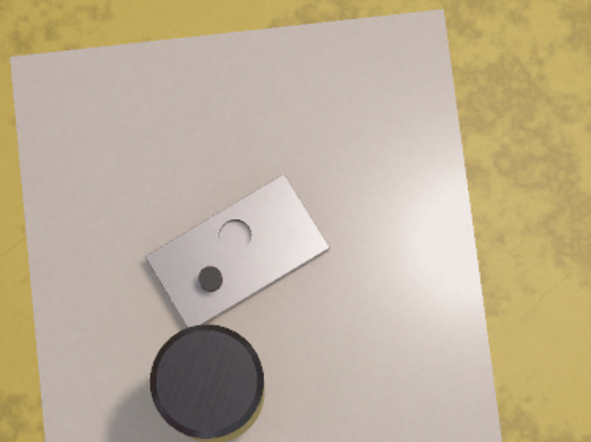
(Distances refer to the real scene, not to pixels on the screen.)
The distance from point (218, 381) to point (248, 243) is 6 in.
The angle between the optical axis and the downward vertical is 9 deg.
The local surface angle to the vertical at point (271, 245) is 90 deg.
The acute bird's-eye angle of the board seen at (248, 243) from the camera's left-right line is 31 deg.
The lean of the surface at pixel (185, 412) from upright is 90 deg.
